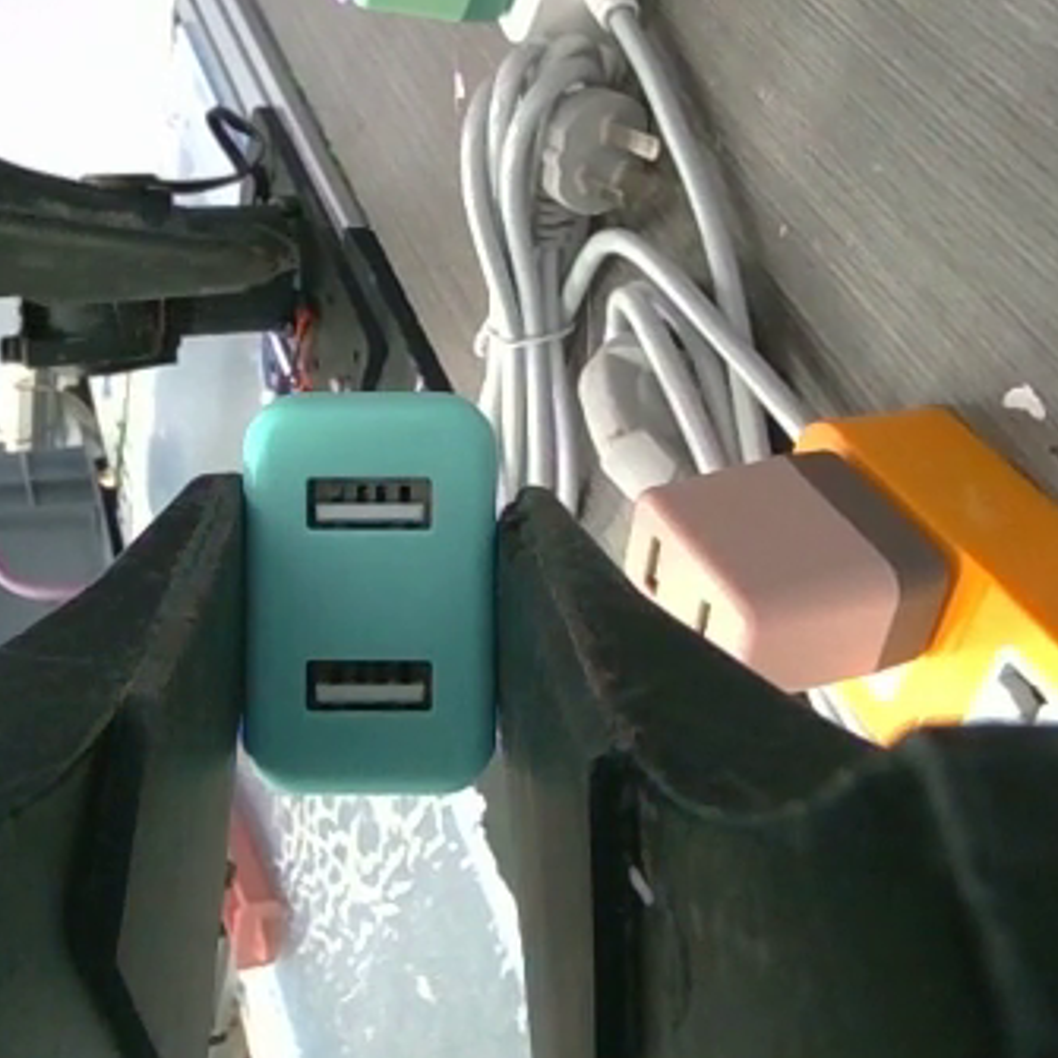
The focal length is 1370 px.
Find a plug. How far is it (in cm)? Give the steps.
Location: (781, 557)
Edges: (675, 481), (920, 649)
Size in the image = √((920 − 675)² + (649 − 481)²) = 297 px
Physical size ≈ 5.3 cm
Depth = focal length × physical size / size in the image = 1370 × 5.3 / 297 = 24.4 cm
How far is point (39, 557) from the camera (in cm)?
137.1
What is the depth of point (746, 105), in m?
0.35
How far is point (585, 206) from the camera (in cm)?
38.4
